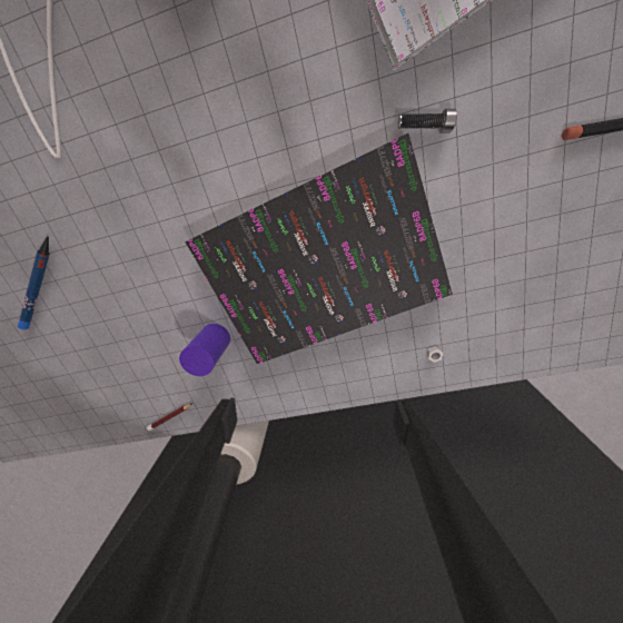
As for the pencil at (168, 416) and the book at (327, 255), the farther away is the pencil.
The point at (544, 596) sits 398 millimetres from the camera.
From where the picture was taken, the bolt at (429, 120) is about 255 millimetres away.
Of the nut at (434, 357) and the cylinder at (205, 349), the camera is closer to the cylinder.
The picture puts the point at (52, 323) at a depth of 375 millimetres.
